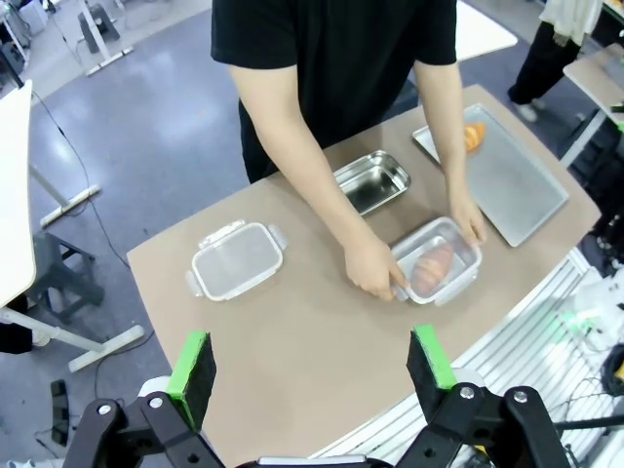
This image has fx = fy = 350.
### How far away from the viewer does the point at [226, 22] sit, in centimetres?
around 46.5 centimetres

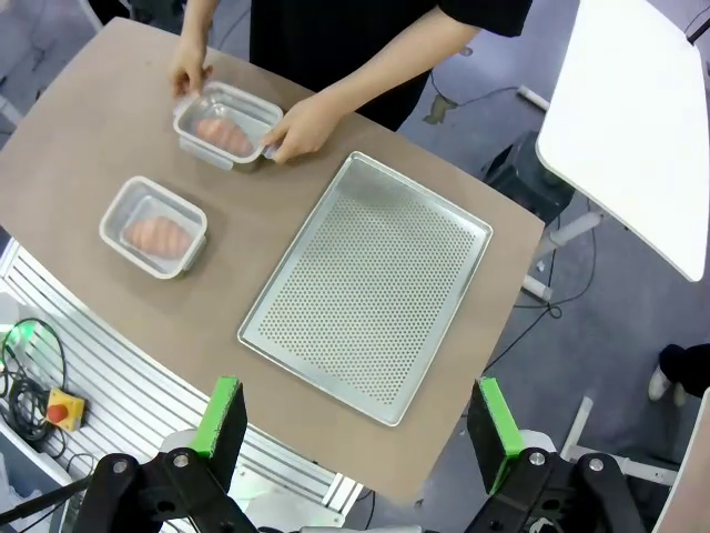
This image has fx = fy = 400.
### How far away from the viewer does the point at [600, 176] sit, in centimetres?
around 79.6 centimetres

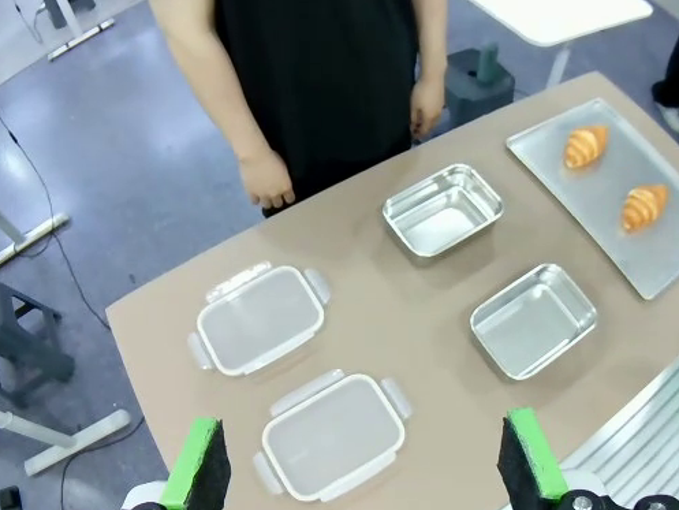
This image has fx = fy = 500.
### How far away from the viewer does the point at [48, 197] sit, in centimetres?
around 211.7 centimetres

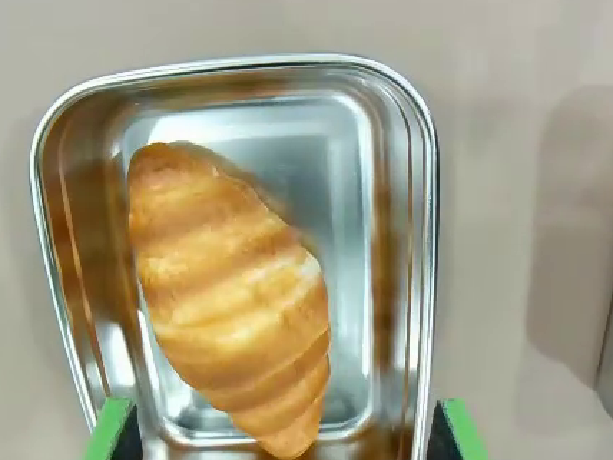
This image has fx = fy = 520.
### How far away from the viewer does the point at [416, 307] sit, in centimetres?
around 17.9 centimetres

